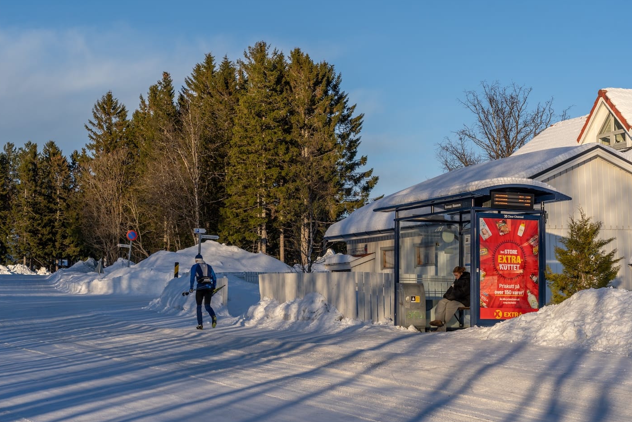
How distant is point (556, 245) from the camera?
1864cm

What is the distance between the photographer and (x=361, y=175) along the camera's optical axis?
52202 millimetres

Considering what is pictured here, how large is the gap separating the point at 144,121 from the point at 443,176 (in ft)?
209

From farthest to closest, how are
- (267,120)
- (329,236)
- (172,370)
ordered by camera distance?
(267,120) > (329,236) > (172,370)

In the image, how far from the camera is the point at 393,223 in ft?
78.0

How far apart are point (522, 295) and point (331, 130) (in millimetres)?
37729

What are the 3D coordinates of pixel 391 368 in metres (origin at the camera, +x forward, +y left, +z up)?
(9.48, -1.03, -2.15)

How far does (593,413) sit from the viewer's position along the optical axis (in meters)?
6.72

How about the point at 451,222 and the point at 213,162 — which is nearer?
the point at 451,222

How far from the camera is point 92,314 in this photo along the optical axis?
1944 cm

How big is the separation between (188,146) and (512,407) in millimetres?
49852

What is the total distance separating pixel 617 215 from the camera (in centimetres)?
1919

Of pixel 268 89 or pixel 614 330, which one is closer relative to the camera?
pixel 614 330

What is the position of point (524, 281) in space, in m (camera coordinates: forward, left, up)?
(13.66, -4.10, -1.39)

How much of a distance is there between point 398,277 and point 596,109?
2067cm

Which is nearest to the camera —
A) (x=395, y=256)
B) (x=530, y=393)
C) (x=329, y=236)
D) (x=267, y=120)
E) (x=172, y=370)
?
(x=530, y=393)

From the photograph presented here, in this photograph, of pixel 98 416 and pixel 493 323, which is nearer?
pixel 98 416

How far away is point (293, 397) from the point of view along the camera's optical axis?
24.4 feet

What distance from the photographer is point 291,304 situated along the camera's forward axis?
16486 mm

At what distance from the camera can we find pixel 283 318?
16327 mm

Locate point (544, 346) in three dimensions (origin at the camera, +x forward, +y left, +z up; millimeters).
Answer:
(11065, -3651, -2167)

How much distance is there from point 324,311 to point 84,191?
216ft

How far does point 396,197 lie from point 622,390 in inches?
336
